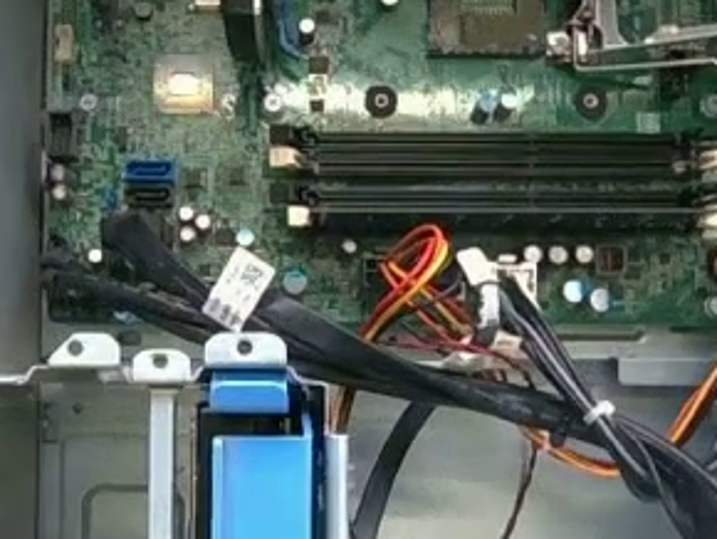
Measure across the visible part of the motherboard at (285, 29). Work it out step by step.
Real span ≈ 22.9 cm
Edge pixels: (50, 29), (703, 29)
Apparent span = 703 - 50 = 653 px
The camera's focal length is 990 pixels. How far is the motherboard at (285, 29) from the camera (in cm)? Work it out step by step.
Distance = focal length * real span / apparent span = 990 * 22.9 / 653 = 34.7 cm
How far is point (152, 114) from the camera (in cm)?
35.4
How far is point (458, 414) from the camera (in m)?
0.364
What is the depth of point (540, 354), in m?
0.296
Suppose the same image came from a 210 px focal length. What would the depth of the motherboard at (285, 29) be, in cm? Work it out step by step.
Distance = focal length * real span / apparent span = 210 * 22.9 / 653 = 7.4 cm
